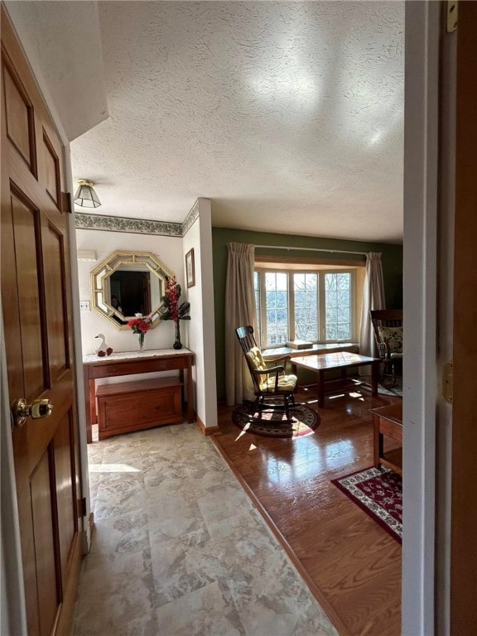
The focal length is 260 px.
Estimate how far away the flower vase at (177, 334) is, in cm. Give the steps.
Opposite edges: (175, 320), (178, 350)
True size ≈ 36.1 cm
Size in pixels = √((178 - 175)² + (350 - 320)²) = 30 px
Depth = focal length · true size / size in pixels = 260 · 36.1 / 30 = 312.9 cm
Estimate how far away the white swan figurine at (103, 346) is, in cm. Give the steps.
Opposite edges: (101, 333), (101, 357)
True size ≈ 25.4 cm
Size in pixels = 357 - 333 = 24 px
Depth = focal length · true size / size in pixels = 260 · 25.4 / 24 = 275.2 cm
